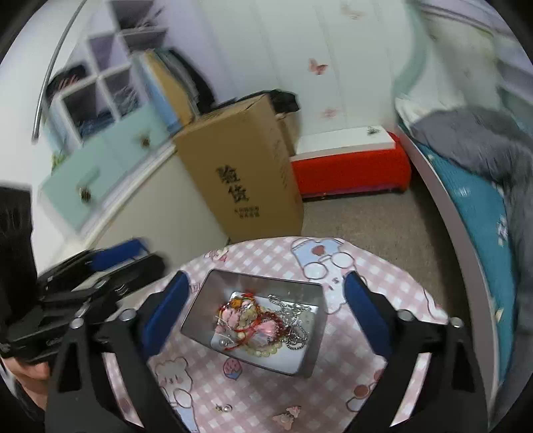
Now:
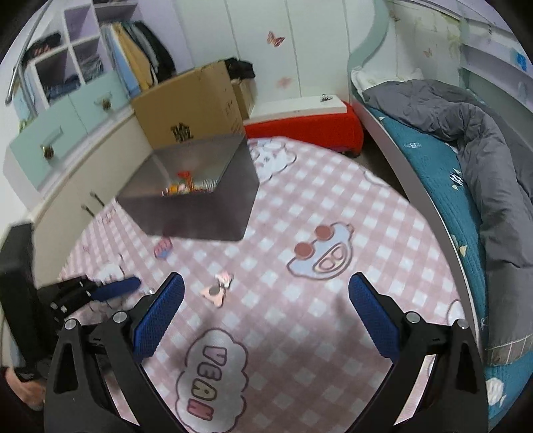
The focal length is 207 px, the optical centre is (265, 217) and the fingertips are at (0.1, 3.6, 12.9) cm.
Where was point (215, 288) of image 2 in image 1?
[286, 417]
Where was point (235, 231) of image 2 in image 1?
[304, 370]
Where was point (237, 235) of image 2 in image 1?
[306, 373]
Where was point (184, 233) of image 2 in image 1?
[254, 364]
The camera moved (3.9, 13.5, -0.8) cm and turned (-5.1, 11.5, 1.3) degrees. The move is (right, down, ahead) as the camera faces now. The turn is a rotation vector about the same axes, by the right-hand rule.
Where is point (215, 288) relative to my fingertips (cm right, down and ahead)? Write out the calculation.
Match in image 1: (286, 417)
Lens distortion: too large to triangulate
Estimated depth ≈ 16.5 cm
Right of the camera ≈ -4.3 cm
Down from the camera ≈ 6.1 cm
Offset = (right, down, depth) - fingertips = (-4.3, 6.1, 16.5) - (0.1, 3.6, 12.9) = (-4.4, 2.5, 3.6) cm
Is that point where the fingertips would close? no
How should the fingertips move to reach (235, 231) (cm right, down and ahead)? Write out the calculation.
Match in image 1: (304, 370)
Lens distortion: too large to triangulate
Estimated depth ≈ 19.0 cm
Right of the camera = (x - centre x) · depth / focal length = (235 - 265) · 19.0 / 207 = -2.8 cm
Down from the camera = (y - centre y) · depth / focal length = (231 - 217) · 19.0 / 207 = 1.3 cm
Offset = (right, down, depth) - fingertips = (-2.8, 1.3, 19.0) - (0.1, 3.6, 12.9) = (-2.9, -2.3, 6.1) cm
Is that point where the fingertips would close? no
